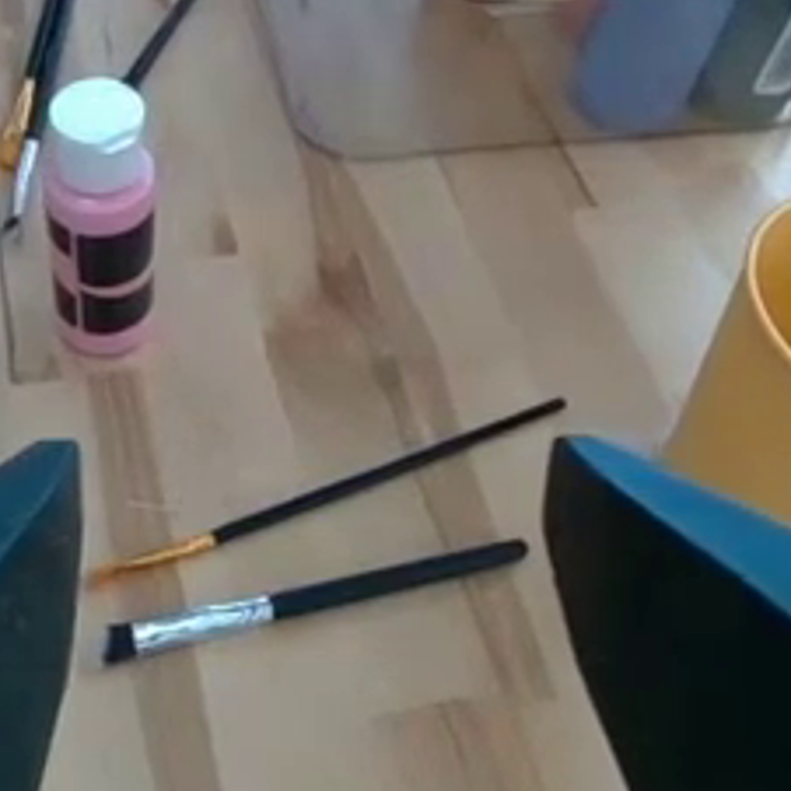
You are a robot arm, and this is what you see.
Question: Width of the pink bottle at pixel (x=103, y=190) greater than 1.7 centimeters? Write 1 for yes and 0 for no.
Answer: 1

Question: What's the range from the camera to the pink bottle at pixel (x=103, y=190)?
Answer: Roughly 32.8 centimeters.

